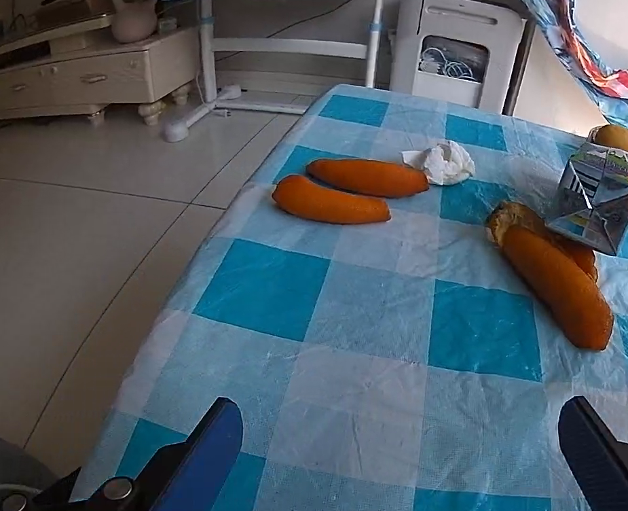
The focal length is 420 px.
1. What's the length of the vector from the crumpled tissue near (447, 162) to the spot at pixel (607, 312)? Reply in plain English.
About 15.3 cm.
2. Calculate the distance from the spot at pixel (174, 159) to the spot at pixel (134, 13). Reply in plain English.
Roughly 56.6 cm.
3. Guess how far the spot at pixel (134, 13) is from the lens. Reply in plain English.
Depth: 115.9 cm.
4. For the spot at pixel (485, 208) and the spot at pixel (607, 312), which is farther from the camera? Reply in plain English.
The spot at pixel (485, 208), it's more distant.
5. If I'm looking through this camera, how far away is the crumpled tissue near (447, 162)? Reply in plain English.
It's roughly 27.8 cm from the lens.
